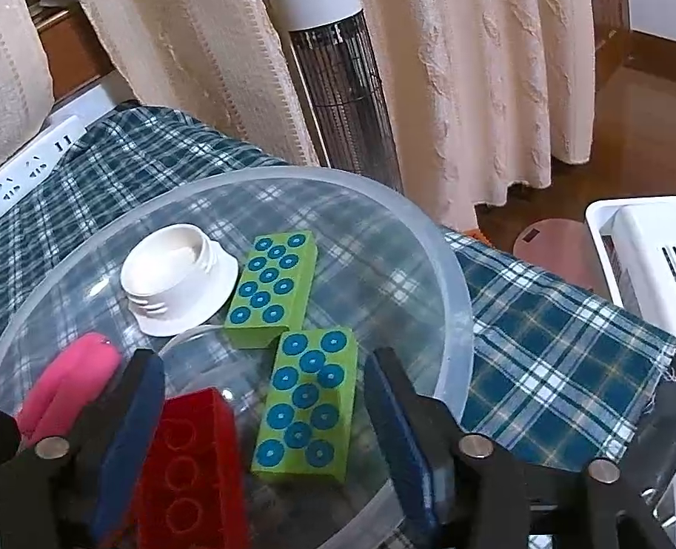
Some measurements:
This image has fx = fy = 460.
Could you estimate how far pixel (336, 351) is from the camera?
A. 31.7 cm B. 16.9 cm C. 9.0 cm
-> B
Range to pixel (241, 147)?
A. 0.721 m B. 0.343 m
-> B
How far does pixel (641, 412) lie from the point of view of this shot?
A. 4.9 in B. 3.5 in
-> A
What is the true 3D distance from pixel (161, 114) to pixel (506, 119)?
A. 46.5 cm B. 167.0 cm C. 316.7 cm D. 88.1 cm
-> D
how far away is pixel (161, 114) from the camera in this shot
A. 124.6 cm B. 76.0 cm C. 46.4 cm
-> C
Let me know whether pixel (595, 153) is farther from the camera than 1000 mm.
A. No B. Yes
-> B
